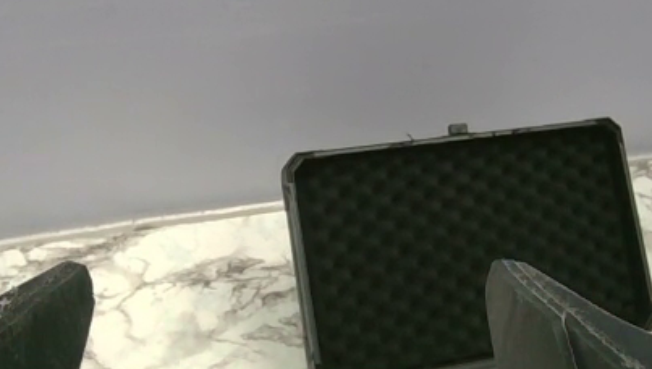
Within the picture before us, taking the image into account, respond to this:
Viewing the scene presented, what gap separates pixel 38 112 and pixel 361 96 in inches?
12.96

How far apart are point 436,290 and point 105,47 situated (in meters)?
0.378

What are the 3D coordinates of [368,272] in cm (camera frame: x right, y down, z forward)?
(3.8, 7.9, 63.2)

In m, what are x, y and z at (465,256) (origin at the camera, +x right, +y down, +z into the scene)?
(0.130, 0.067, 0.653)

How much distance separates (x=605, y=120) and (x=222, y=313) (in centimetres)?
42.6

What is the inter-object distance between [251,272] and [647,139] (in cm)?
55.9

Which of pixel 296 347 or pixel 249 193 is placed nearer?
pixel 296 347

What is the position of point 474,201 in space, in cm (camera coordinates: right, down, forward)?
(14.0, 1.6, 66.0)

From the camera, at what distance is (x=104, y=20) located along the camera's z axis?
63.0cm

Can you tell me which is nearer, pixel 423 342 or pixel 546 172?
pixel 423 342

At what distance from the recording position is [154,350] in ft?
2.216

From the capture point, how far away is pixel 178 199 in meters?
0.799

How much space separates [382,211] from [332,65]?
0.572 ft

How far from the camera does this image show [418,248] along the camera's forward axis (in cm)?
64.5

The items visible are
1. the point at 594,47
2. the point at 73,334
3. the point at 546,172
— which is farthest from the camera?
the point at 594,47

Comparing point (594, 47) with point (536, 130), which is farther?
point (594, 47)

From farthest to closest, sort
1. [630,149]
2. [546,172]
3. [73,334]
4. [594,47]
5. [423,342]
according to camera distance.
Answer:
1. [630,149]
2. [594,47]
3. [546,172]
4. [423,342]
5. [73,334]

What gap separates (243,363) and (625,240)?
38.7cm

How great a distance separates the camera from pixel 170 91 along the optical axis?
2.290 feet

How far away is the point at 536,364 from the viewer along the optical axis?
118 millimetres

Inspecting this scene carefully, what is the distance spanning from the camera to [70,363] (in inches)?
5.32

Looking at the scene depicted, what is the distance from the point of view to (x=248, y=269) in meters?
0.757

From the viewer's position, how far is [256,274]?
75.2 cm
